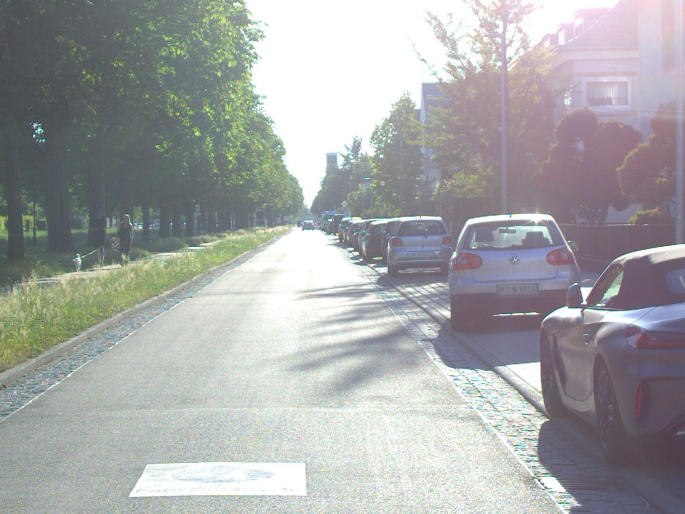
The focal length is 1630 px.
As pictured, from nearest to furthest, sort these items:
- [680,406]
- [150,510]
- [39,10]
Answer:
[150,510] < [680,406] < [39,10]

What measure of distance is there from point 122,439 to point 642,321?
12.6 ft

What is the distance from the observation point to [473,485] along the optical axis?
31.7ft

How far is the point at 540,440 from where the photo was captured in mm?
11524

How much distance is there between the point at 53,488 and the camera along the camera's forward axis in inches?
372

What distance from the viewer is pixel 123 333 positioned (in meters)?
22.2

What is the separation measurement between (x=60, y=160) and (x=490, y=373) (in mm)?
43831

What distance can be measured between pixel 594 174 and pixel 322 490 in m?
33.7

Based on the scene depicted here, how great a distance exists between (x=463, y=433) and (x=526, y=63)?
47.1m

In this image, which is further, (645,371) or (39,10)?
(39,10)

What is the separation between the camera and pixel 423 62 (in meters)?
58.1

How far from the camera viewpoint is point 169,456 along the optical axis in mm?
10629

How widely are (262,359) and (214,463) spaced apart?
7.17m

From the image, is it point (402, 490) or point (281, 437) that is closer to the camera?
point (402, 490)

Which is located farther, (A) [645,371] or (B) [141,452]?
(B) [141,452]

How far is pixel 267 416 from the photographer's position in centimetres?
1263

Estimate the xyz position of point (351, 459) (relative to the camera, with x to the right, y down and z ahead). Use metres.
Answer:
(0.06, 1.30, 10.52)

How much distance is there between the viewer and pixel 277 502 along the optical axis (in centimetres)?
890

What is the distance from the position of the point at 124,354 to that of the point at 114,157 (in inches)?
1992

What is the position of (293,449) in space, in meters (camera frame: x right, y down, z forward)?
(-0.33, 1.29, 10.95)

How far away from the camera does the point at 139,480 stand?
9742 mm

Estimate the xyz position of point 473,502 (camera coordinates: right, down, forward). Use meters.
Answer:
(0.73, 1.34, 8.98)

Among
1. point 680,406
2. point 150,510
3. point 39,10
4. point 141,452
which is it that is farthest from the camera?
point 39,10
